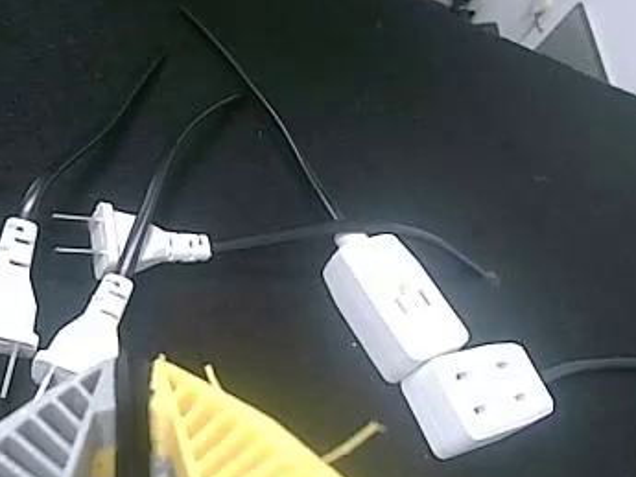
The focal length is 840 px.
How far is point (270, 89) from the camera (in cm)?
35.5
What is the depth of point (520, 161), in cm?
39.4
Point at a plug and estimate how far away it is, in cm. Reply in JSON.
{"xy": [471, 396], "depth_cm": 26.6}
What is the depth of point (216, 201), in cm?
30.4
